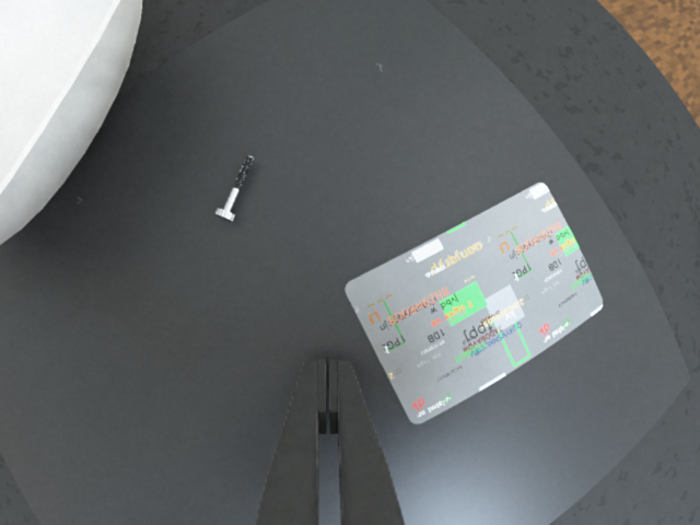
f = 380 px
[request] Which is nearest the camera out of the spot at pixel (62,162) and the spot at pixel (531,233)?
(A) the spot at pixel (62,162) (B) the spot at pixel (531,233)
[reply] A
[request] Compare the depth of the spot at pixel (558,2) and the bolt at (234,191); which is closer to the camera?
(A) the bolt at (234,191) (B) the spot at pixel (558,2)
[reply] A
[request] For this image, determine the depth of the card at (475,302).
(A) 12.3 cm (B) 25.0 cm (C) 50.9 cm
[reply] A
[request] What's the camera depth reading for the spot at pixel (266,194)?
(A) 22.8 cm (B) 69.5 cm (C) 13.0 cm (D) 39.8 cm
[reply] C
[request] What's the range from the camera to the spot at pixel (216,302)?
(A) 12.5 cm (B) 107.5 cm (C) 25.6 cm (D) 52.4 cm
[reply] A
